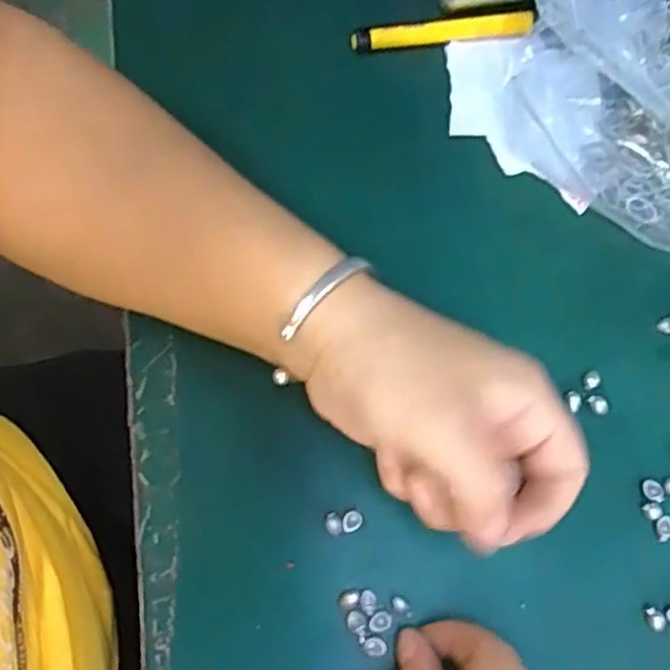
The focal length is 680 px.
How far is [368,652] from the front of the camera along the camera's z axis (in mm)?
269

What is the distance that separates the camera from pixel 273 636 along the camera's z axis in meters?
0.28

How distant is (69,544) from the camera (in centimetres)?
32.9

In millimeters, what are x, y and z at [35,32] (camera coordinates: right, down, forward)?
(-114, -113, 290)

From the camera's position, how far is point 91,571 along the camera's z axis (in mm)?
342

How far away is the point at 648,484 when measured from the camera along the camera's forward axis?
0.29 meters

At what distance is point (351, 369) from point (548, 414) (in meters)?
0.07

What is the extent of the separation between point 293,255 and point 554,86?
160 mm

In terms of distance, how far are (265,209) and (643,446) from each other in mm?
196

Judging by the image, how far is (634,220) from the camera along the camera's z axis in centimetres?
33.3

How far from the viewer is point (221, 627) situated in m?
0.28

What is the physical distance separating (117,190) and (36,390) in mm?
244

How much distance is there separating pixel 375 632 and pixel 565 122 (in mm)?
249

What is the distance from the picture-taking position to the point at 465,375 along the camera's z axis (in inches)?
8.72

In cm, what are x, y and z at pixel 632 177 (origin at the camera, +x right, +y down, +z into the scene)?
(14.5, -7.3, 33.6)

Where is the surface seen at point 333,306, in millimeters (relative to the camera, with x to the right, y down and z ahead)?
(0, -8, 239)

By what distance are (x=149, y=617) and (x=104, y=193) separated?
170 mm

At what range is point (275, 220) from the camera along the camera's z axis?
0.853ft
